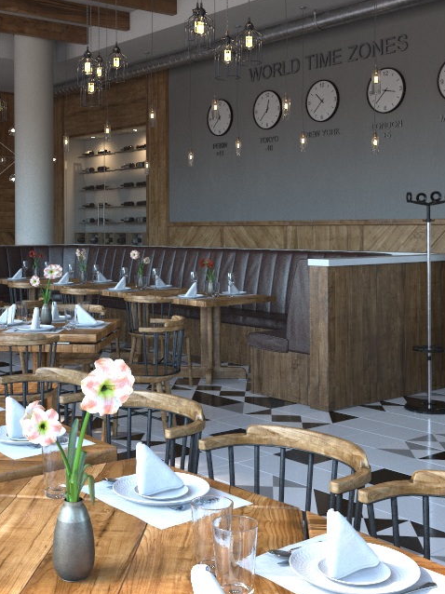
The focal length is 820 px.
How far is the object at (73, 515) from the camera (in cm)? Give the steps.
Opposite edges: (118, 358), (67, 581)
Physical size: about 41.5 cm
Apparent size = sqrt((118 - 67)^2 + (581 - 358)^2) = 229 px
Depth = focal length * physical size / apparent size = 820 * 41.5 / 229 = 148.6 cm
